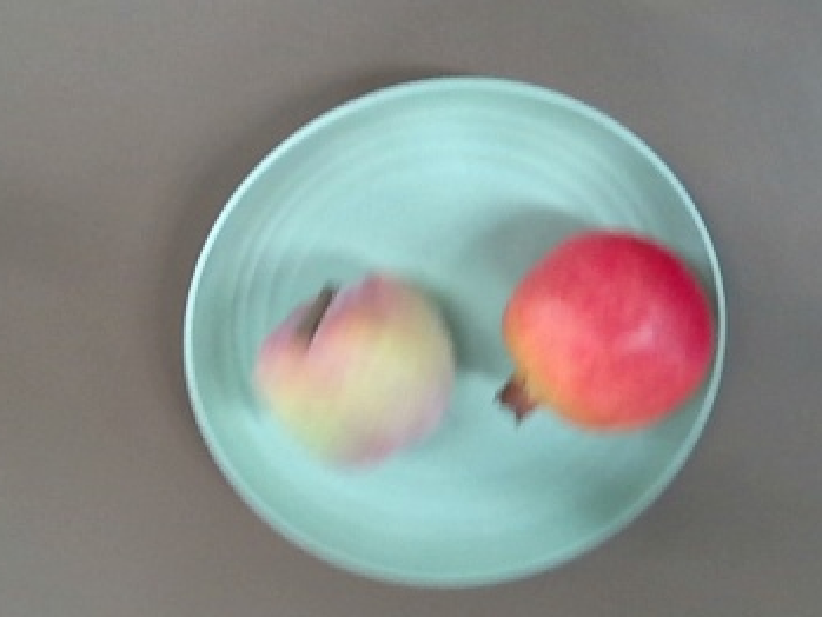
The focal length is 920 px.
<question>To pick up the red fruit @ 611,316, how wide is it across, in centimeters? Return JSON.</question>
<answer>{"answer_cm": 7.8}</answer>
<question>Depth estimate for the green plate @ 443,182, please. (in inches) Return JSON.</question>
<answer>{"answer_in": 14.7}</answer>
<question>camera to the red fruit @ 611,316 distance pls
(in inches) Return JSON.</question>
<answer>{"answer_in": 13.2}</answer>
